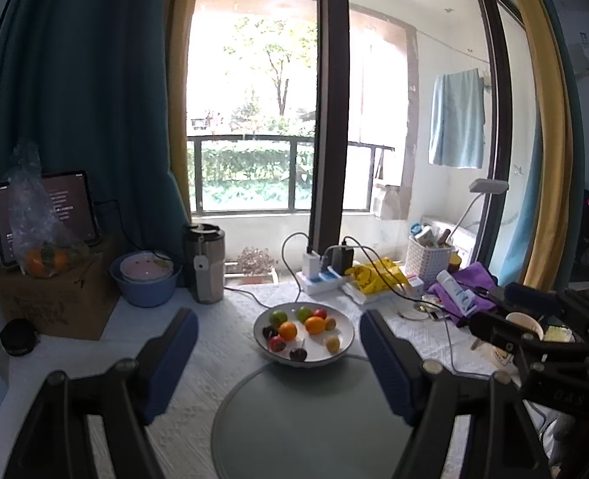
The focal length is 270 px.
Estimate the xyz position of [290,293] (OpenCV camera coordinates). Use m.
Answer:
(-0.008, 0.127, 0.608)

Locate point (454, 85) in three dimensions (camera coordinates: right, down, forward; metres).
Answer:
(1.105, -1.037, 1.323)

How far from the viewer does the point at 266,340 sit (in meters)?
0.427

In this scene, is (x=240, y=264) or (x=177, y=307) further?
(x=240, y=264)

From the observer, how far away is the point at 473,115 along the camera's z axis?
4.209 ft

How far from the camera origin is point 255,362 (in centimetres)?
39.4

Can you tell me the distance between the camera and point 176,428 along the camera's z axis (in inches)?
9.85

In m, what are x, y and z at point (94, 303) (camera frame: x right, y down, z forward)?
(-0.358, 0.116, 0.365)

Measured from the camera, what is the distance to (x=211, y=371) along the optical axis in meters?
0.361

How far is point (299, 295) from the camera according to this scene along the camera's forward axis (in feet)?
1.979

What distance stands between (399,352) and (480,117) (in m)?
1.830

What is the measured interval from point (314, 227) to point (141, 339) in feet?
1.837

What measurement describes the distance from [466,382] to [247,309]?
504 millimetres

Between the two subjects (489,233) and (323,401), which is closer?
(323,401)

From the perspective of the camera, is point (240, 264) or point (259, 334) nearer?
point (259, 334)

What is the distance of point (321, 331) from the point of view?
453 millimetres

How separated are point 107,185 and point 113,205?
4.9cm

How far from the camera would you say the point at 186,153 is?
496 millimetres

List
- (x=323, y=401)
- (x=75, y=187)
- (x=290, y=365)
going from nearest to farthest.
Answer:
(x=323, y=401) < (x=290, y=365) < (x=75, y=187)

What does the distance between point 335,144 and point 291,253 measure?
1343mm

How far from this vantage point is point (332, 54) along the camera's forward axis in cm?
63.0

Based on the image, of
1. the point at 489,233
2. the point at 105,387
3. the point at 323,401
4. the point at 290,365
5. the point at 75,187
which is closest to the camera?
the point at 105,387

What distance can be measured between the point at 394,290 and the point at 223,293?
401mm
